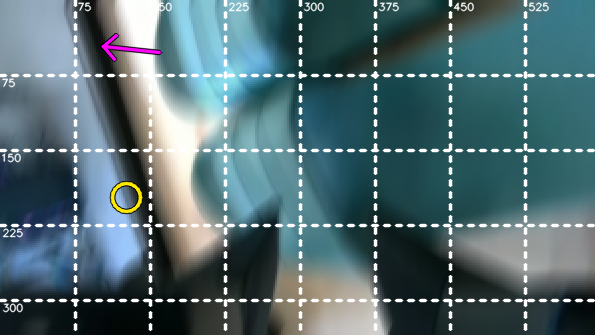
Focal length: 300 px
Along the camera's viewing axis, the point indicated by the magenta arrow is 26.7 centimeters out.
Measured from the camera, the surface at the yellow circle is 29.3 centimeters away.
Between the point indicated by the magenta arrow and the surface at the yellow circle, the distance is 14.1 centimeters.
